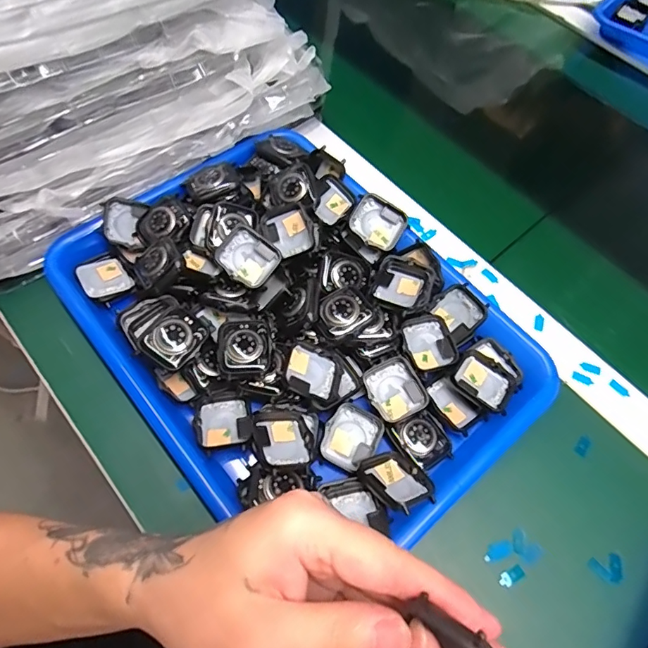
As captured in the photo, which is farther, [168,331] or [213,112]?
[213,112]

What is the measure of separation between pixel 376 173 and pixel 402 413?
0.974 feet

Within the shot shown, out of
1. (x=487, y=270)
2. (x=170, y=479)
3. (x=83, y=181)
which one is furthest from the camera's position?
(x=487, y=270)

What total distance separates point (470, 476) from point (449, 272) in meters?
0.152

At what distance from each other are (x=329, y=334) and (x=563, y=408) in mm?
188

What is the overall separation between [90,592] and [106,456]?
121mm

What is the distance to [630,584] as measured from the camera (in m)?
0.305

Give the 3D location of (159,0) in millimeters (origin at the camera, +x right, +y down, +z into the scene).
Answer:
(-110, -217, 316)

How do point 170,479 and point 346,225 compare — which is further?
point 346,225

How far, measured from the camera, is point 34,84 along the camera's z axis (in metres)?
0.308

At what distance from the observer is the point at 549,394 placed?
33.3 centimetres

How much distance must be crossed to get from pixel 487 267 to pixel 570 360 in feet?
0.336

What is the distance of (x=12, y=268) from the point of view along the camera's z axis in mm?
359

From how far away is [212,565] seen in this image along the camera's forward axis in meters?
0.190

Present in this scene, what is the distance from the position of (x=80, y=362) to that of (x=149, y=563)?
0.190m

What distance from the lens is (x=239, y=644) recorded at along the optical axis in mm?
174

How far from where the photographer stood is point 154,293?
1.119ft

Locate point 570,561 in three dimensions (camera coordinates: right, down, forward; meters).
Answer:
(0.161, 0.155, 0.308)

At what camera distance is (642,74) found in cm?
58.5

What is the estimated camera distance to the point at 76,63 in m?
0.313

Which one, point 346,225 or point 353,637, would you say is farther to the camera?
point 346,225

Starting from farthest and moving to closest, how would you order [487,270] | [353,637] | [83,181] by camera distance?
[487,270] → [83,181] → [353,637]

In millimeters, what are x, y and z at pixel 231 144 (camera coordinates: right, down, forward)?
(-80, -154, 405)
